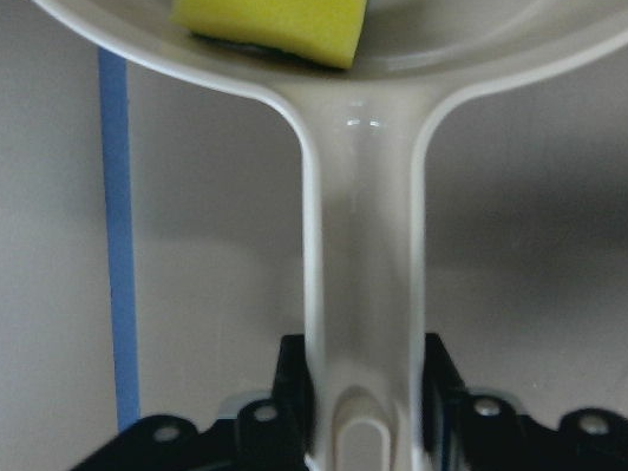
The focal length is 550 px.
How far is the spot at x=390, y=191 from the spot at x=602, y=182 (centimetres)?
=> 10.8cm
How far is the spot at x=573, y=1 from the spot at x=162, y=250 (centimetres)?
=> 16.7cm
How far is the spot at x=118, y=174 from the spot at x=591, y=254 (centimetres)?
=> 18.6cm
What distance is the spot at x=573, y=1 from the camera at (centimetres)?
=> 16.4cm
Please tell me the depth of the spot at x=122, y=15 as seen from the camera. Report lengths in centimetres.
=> 15.5cm
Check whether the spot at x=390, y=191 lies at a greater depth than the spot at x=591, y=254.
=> No
